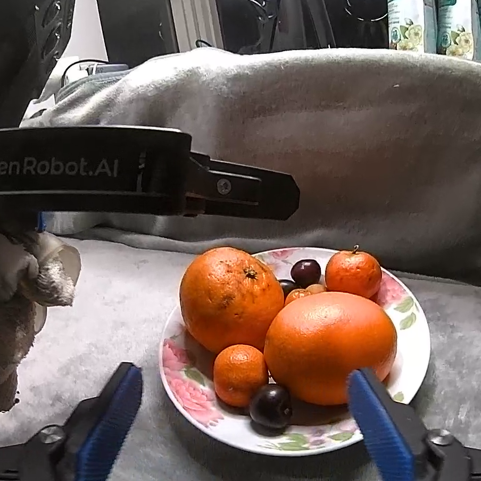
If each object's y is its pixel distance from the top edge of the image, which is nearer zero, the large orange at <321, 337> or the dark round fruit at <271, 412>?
The large orange.

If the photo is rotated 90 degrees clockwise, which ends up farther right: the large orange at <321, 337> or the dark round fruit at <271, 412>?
The large orange.

